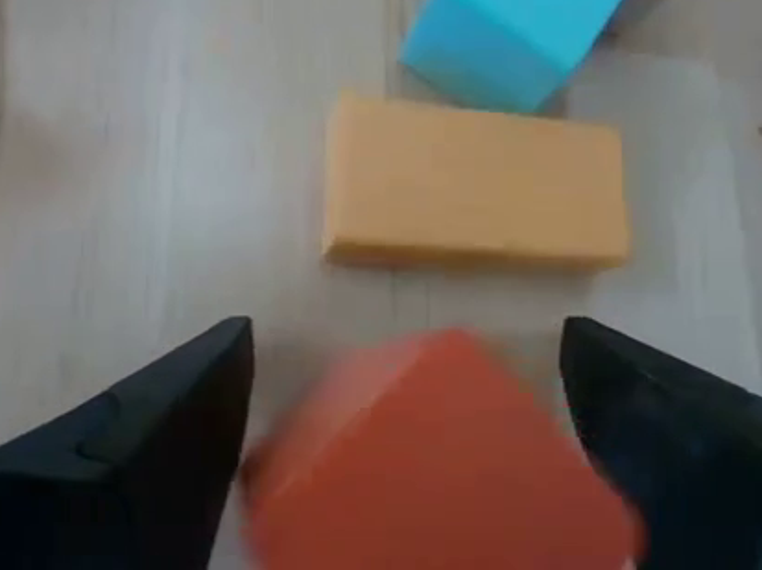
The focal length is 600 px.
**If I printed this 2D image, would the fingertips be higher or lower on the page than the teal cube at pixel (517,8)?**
Lower.

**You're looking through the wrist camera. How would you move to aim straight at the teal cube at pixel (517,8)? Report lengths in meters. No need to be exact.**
Right 0.02 m, up 0.06 m.

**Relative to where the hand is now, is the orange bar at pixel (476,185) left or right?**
Right.

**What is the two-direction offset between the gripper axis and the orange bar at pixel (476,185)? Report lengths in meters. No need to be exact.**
Right 0.01 m, up 0.03 m.

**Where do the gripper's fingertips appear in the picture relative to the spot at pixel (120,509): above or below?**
Above.

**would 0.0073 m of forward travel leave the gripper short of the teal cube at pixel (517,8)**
Yep.

